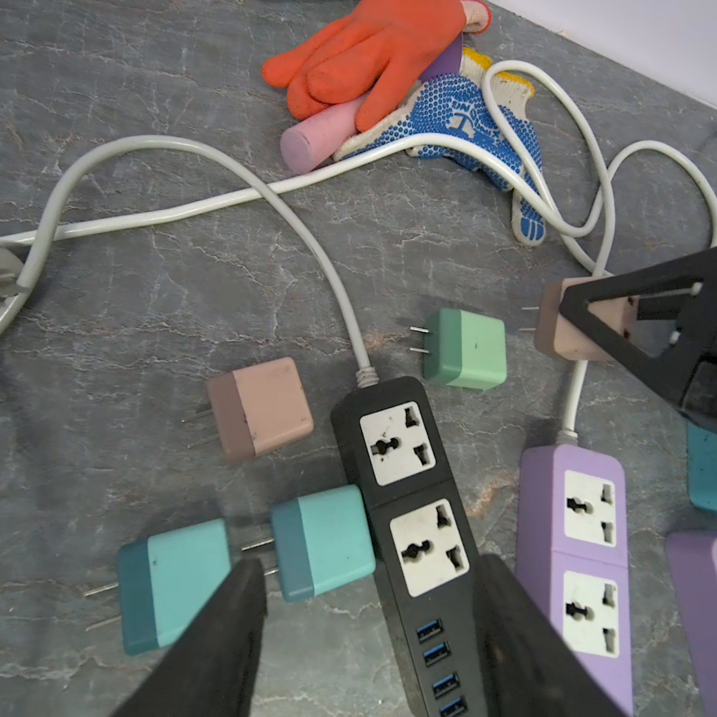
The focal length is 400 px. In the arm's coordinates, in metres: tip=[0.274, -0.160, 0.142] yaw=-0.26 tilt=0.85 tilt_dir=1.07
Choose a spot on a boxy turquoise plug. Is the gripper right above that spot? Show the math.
Boxy turquoise plug: pixel (322, 542)
Spot straight below the gripper: (298, 548)
Error right in the image ≈ 0.012 m
Error up in the image ≈ 0.002 m
Image right, in the arm's axes = (cos(yaw), sin(yaw)) = (cos(-0.26), sin(-0.26)) = (0.966, -0.257)
Image up, in the arm's axes = (-sin(yaw), cos(yaw)) = (0.257, 0.966)
Move = error right × image right + error up × image up = 0.012 × (0.966, -0.257) + 0.002 × (0.257, 0.966) = (0.012, -0.001) m
Goal = tip + move = (0.274, -0.160) + (0.012, -0.001) = (0.286, -0.161) m
Length of the move = √(0.012² + (-0.001)²) = 0.012 m
Lined up (within 0.02 m)? 0.012 < 0.02, so yes
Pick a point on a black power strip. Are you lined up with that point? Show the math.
Black power strip: pixel (406, 484)
Spot straight below the gripper: (298, 548)
Error right in the image ≈ 0.054 m
Error up in the image ≈ 0.028 m
Image right, in the arm's axes = (cos(yaw), sin(yaw)) = (cos(-0.26), sin(-0.26)) = (0.966, -0.257)
Image up, in the arm's axes = (-sin(yaw), cos(yaw)) = (0.257, 0.966)
Move = error right × image right + error up × image up = 0.054 × (0.966, -0.257) + 0.028 × (0.257, 0.966) = (0.059, 0.013) m
Goal = tip + move = (0.274, -0.160) + (0.059, 0.013) = (0.333, -0.147) m
Length of the move = √(0.059² + 0.013²) = 0.060 m
Lined up (within 0.02 m)? 0.060 ≥ 0.02, so no
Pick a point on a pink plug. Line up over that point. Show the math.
Pink plug: pixel (549, 329)
Spot straight below the gripper: (298, 548)
Error right in the image ≈ 0.142 m
Error up in the image ≈ 0.111 m
Image right, in the arm's axes = (cos(yaw), sin(yaw)) = (cos(-0.26), sin(-0.26)) = (0.966, -0.257)
Image up, in the arm's axes = (-sin(yaw), cos(yaw)) = (0.257, 0.966)
Move = error right × image right + error up × image up = 0.142 × (0.966, -0.257) + 0.111 × (0.257, 0.966) = (0.166, 0.071) m
Goal = tip + move = (0.274, -0.160) + (0.166, 0.071) = (0.440, -0.089) m
Length of the move = √(0.166² + 0.071²) = 0.181 m
Lined up before the move (within 0.02 m)? 0.181 ≥ 0.02, so no
